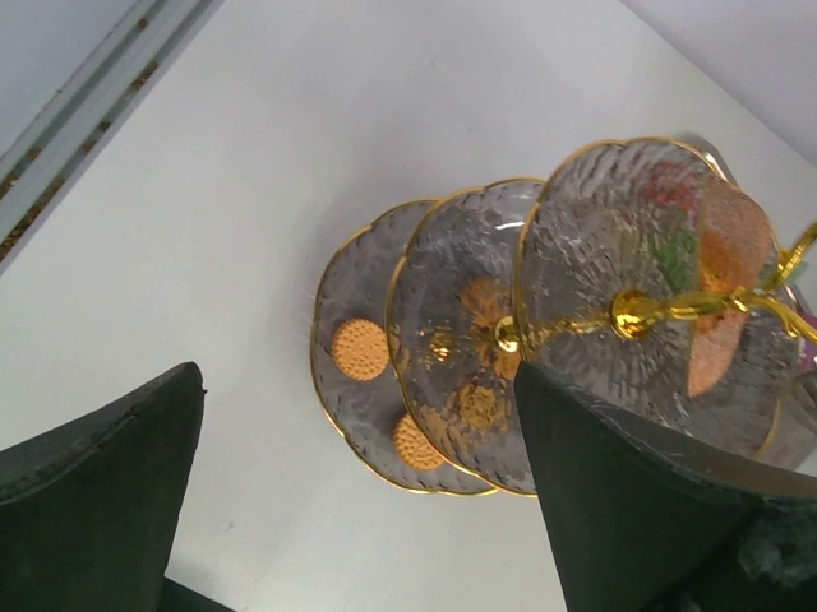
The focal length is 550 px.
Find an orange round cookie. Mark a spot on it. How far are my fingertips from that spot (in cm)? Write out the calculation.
Where the fingertips would meet: at (359, 373), depth ≈ 14.9 cm
Orange round cookie: at (360, 349), depth ≈ 43.7 cm
Ahead = object depth - fingertip depth = 43.7 - 14.9 = 28.8 cm
Right of the fingertips ≈ -0.2 cm
Down from the fingertips ≈ 1.6 cm
Total distance = √(ahead² + right² + down²) = √(28.8² + (-0.2)² + 1.6²) = 28.8 cm
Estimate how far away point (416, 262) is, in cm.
31.4
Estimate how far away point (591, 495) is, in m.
0.10
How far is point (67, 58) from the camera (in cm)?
44.2
